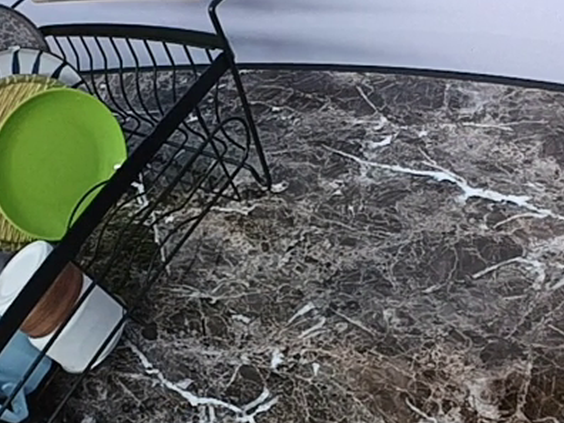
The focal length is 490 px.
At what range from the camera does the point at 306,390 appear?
328 millimetres

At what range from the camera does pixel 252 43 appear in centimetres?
57.9

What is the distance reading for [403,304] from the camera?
0.349 m

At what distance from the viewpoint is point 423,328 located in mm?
333

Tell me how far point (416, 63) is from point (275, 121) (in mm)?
173

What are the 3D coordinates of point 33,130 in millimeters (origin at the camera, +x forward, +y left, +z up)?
(417, 234, 79)

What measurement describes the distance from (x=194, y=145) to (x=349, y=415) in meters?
0.323

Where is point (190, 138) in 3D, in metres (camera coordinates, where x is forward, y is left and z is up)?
(0.524, 0.100, 0.080)

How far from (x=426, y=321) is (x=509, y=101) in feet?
0.799

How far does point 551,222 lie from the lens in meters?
0.351

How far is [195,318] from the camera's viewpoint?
387 millimetres

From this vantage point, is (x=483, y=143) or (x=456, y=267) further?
(x=483, y=143)

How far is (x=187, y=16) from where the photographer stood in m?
0.577

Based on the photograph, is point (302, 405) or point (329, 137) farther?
point (329, 137)

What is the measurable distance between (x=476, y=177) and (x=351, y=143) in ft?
0.403

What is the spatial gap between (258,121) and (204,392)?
0.285 metres

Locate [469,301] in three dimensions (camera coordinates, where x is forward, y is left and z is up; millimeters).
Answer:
(335, -137, -64)

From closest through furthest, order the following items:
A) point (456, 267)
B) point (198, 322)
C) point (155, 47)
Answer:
point (456, 267) < point (198, 322) < point (155, 47)

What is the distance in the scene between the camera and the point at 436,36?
0.477 m

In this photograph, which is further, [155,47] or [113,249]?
[155,47]

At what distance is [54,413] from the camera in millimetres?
338

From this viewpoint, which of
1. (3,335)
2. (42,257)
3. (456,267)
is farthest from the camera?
(456,267)

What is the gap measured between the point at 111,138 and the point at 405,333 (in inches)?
13.46
